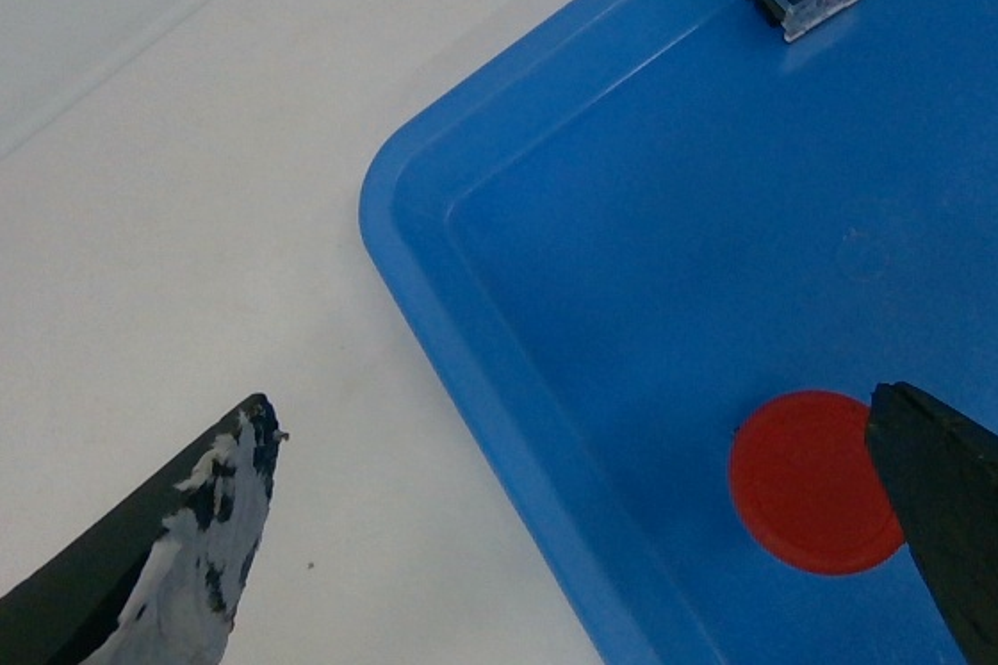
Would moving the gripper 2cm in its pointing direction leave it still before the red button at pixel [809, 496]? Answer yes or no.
Yes
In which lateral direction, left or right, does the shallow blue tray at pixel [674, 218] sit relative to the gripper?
That's right.
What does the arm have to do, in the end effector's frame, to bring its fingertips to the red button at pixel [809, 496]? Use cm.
Using the gripper's own axes, the move from the fingertips to the red button at pixel [809, 496] is 5.5cm to the right, 5.4cm down and 3.2cm forward.
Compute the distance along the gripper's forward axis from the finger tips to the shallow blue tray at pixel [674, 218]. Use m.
0.154m or so.
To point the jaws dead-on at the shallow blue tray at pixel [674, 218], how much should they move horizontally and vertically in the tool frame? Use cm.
The gripper should go 4.9cm to the right and 5.0cm down.
